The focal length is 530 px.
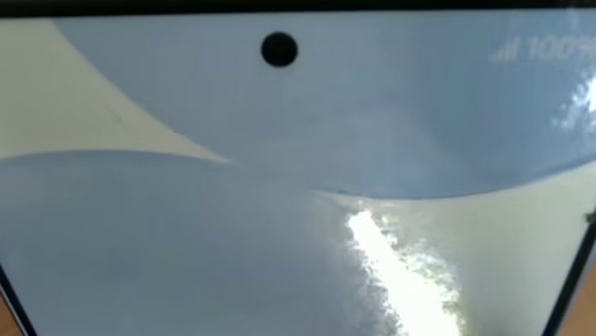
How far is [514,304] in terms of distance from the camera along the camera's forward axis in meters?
0.072

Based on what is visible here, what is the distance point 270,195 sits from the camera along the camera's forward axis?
2.55 inches

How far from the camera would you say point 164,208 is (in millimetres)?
66

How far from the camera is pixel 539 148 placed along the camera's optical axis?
2.40 inches

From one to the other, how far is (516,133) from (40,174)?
55 mm

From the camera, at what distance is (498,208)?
65 mm

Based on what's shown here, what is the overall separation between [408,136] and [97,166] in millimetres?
36

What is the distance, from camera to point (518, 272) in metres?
0.070

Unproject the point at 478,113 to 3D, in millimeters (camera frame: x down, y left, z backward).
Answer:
(-6, -20, -59)

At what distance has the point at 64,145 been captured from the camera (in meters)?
0.062

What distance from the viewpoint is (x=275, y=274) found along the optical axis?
0.233ft

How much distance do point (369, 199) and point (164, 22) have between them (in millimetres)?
30

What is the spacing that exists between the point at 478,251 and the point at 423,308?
0.012 metres

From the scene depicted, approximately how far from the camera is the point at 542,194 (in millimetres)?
64

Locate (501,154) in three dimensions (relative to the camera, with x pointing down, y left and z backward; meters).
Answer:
(-0.001, -0.024, -0.062)

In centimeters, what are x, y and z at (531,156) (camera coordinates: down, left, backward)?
(-0.1, -2.7, -6.2)
